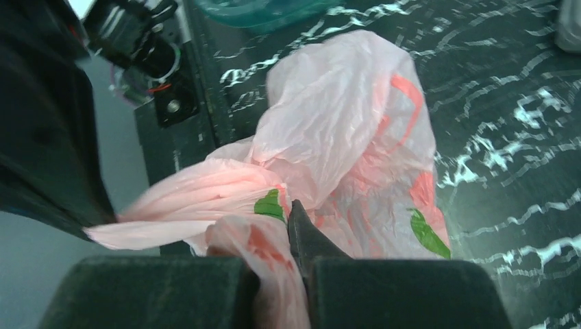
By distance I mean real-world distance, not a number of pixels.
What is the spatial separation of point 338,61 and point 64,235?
0.520 metres

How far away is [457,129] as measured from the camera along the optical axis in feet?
1.053

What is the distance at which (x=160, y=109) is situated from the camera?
1.497 feet

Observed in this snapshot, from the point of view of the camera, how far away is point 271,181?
0.467 feet

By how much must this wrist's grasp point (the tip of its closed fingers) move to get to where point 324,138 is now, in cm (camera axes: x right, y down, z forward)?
(2.1, -3.6, 2.4)

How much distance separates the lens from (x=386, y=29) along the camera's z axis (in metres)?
0.367

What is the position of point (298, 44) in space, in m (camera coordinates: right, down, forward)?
(0.010, -0.167, 0.403)

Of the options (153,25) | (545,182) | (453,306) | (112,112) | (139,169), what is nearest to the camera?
(453,306)

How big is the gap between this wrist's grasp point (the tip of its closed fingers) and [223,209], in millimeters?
34

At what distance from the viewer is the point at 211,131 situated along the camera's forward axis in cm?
42.7

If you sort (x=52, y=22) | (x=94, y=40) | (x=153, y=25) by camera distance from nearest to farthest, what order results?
(x=52, y=22), (x=94, y=40), (x=153, y=25)

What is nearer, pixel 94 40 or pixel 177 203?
pixel 177 203

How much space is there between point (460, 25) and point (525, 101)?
113 mm

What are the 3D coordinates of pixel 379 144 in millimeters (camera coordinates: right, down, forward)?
(65, -17, 217)

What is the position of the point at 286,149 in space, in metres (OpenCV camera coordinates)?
(-0.003, -0.010, 0.161)

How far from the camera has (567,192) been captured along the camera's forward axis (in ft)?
0.921

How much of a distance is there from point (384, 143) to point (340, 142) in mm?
55

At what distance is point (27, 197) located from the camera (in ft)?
0.330

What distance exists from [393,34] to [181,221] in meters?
0.348

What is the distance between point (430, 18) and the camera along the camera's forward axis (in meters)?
0.352

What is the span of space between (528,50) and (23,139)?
0.417 metres

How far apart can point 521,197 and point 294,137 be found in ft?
0.866

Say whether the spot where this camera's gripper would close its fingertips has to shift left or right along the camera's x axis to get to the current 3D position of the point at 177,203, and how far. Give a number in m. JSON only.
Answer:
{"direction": "left", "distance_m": 0.050}

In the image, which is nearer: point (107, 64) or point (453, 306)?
point (453, 306)

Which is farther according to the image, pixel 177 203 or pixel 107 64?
pixel 107 64

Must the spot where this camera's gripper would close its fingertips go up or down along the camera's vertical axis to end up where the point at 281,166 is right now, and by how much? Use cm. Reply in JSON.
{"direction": "up", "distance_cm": 1.9}

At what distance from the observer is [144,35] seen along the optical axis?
368 mm
